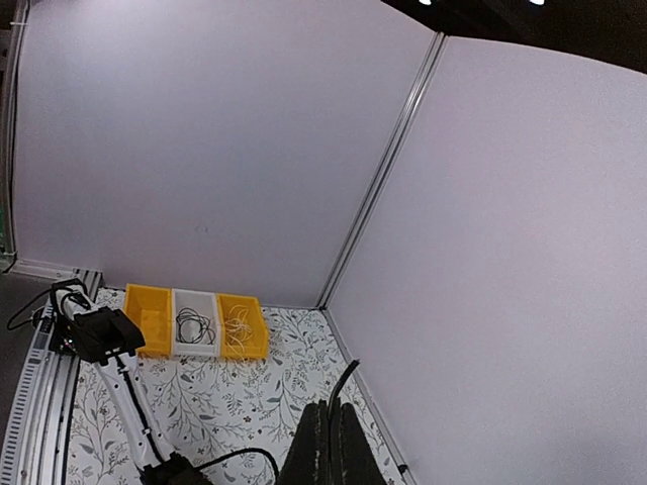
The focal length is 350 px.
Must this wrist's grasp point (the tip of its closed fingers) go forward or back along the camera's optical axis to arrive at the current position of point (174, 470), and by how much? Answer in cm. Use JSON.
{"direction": "forward", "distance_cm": 30.1}

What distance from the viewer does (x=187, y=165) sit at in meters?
0.806

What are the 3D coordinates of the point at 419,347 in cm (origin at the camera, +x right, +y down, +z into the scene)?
(22.0, 25.0, 76.1)

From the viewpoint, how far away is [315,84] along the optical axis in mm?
800

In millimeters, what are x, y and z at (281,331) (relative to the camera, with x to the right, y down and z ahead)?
(-126, 266, 973)

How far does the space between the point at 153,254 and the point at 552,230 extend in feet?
3.176

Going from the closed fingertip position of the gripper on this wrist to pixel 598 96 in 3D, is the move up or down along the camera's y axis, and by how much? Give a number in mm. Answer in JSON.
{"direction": "up", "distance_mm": 301}

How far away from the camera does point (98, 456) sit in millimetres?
454

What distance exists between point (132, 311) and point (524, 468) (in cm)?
92.3

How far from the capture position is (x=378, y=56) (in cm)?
80.1

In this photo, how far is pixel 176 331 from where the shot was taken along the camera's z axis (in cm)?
80.2

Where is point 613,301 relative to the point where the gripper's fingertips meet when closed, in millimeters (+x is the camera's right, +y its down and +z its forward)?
(439, 42, 300)

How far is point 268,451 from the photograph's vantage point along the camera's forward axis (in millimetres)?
623

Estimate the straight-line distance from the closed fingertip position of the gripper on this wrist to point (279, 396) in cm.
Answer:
75.3

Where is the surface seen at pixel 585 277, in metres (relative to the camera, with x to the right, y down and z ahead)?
(0.420, 0.060, 0.444)

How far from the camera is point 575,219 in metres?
0.472

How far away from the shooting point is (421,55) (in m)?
0.831

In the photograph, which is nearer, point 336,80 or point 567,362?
point 567,362

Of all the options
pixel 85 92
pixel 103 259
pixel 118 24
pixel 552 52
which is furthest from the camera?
pixel 103 259

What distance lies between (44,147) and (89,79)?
209 millimetres

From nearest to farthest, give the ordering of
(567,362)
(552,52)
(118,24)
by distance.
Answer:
(567,362)
(552,52)
(118,24)

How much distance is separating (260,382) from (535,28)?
4073 mm

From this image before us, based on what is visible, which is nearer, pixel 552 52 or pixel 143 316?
pixel 552 52

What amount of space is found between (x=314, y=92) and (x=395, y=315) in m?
0.600

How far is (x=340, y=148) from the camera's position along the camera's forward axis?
2.994 ft

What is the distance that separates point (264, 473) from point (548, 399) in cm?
54.9

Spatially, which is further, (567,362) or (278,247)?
(278,247)
